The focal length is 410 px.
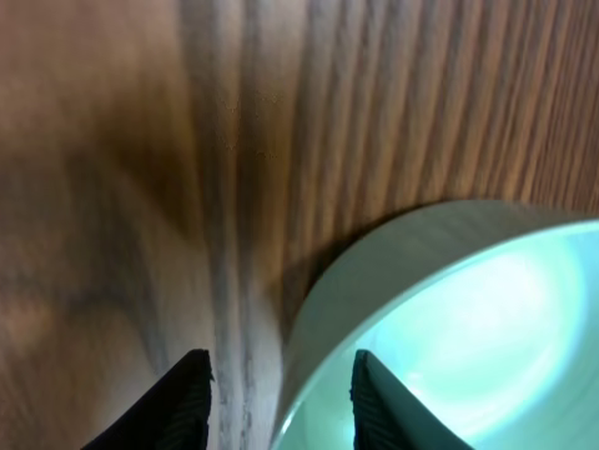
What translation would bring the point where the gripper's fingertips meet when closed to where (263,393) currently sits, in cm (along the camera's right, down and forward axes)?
(-0.7, 2.3, 4.1)

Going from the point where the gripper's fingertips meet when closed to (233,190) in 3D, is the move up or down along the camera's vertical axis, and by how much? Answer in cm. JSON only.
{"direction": "up", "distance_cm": 4.3}

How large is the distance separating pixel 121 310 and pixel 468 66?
117 mm

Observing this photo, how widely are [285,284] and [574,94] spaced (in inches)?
3.79

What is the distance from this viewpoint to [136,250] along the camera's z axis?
11.0 centimetres

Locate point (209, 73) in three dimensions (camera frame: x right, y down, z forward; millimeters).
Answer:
(-22, -36, 96)

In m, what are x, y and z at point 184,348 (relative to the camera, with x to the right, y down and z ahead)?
(-0.036, 0.038, 0.125)

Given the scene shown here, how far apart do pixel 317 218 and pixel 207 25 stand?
0.056 m

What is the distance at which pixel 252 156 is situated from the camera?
105 millimetres

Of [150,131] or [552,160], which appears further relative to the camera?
[552,160]

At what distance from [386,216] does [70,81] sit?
8.8cm

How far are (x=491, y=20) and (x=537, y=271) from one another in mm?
71

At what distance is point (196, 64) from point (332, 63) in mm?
33

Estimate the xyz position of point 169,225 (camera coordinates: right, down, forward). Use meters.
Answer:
(-0.036, 0.000, 0.109)

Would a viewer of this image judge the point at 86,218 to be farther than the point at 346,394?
No

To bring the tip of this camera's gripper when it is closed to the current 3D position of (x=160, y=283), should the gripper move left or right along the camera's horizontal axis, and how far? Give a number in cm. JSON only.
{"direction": "left", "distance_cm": 3.5}

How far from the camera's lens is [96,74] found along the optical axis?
0.304 ft

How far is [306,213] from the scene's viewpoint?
4.48 inches

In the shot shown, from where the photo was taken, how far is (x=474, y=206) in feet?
0.354

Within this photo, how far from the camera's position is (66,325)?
0.380ft

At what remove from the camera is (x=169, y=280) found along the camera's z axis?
0.378 ft

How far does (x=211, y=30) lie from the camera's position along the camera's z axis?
0.093 m

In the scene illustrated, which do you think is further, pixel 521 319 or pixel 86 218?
pixel 521 319

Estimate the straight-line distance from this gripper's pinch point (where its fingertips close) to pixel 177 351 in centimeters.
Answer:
4.5

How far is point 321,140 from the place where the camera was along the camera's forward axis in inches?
4.20
